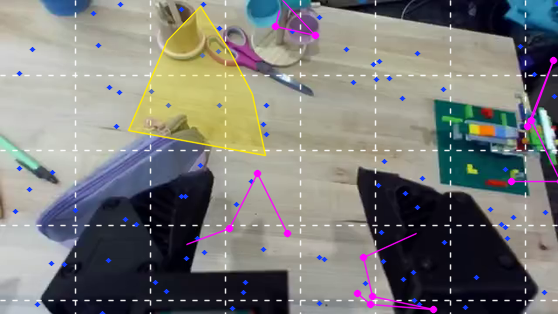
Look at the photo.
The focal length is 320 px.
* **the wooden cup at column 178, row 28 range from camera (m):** 0.489
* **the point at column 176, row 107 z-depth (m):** 0.518
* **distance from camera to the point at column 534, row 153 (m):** 0.514
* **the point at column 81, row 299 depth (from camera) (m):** 0.096
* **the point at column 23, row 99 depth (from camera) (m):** 0.488
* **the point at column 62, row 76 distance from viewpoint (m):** 0.510
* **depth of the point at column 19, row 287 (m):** 0.405
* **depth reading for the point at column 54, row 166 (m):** 0.461
